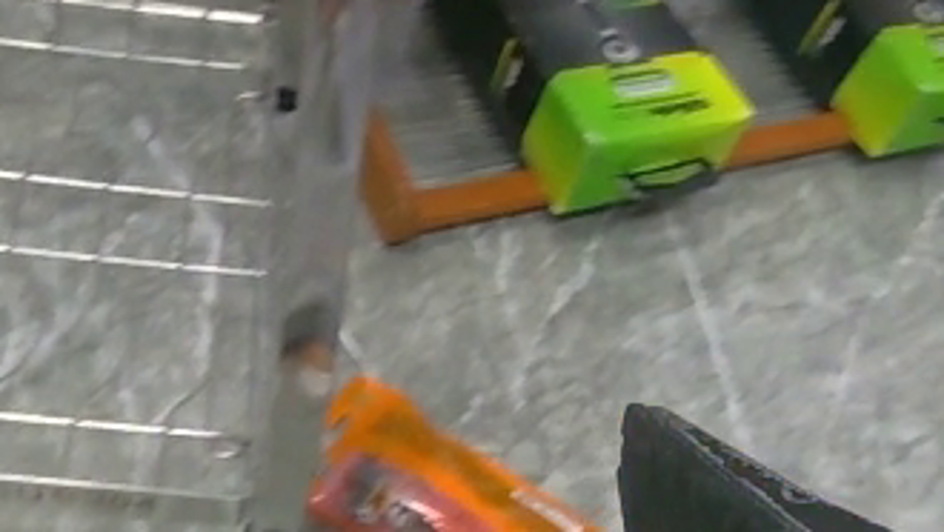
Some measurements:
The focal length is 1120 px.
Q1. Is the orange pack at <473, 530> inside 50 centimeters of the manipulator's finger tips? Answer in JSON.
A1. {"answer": true}

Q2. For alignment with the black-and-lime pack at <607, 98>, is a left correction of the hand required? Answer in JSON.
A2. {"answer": false}

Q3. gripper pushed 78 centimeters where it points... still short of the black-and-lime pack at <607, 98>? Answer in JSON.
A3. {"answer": false}

